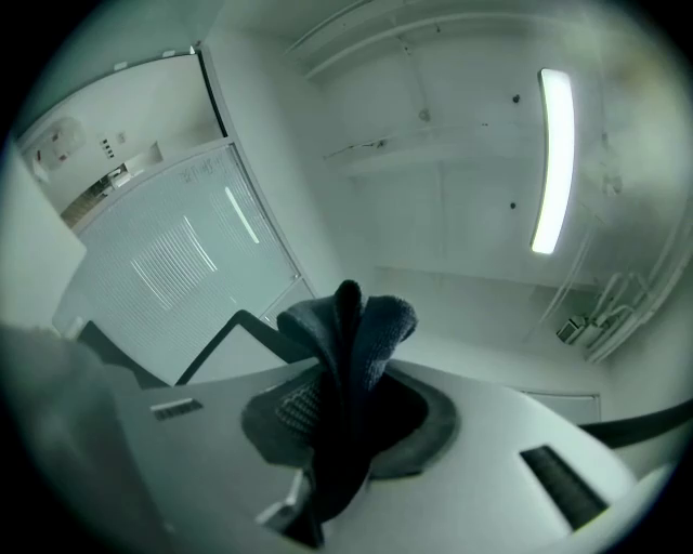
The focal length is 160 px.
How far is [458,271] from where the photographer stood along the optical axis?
213.2 cm

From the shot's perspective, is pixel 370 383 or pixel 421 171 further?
pixel 421 171

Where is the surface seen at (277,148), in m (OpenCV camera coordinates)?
(-0.639, -1.103, 1.128)

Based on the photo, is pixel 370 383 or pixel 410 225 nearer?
pixel 370 383

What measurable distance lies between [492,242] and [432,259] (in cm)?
83.4

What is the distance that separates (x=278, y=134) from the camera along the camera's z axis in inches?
43.39

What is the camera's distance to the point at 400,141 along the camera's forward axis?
1.405 meters

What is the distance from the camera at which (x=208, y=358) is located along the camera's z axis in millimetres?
153

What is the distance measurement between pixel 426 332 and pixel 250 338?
7.122ft

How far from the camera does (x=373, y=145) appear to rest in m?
1.565

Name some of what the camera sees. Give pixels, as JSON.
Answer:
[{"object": "cloth", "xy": [347, 369]}]

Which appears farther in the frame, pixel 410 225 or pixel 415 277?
pixel 415 277

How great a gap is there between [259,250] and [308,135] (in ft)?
4.183

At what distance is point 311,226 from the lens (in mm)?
1568

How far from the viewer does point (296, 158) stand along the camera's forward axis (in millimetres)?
1298

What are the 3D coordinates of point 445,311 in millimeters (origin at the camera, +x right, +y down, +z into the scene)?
(1260, 466, 2004)

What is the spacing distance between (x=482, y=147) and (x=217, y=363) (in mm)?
2111

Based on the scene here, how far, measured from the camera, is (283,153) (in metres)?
1.181
